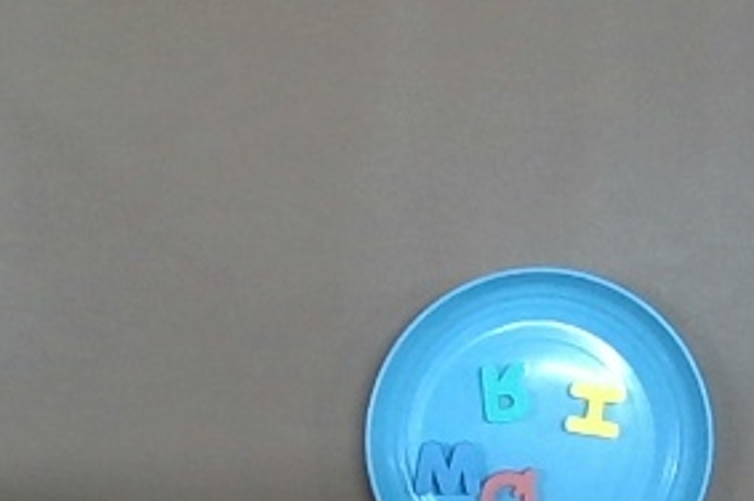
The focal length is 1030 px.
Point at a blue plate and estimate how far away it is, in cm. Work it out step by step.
Position in the image: (542, 435)
Edges: (366, 441), (712, 441)
Apparent size = 712 - 366 = 346 px
True size: about 19.8 cm
Distance from the camera = focal length * true size / apparent size = 1030 * 19.8 / 346 = 58.9 cm
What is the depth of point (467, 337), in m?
0.607
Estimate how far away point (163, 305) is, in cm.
62.1
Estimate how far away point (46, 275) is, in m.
0.625
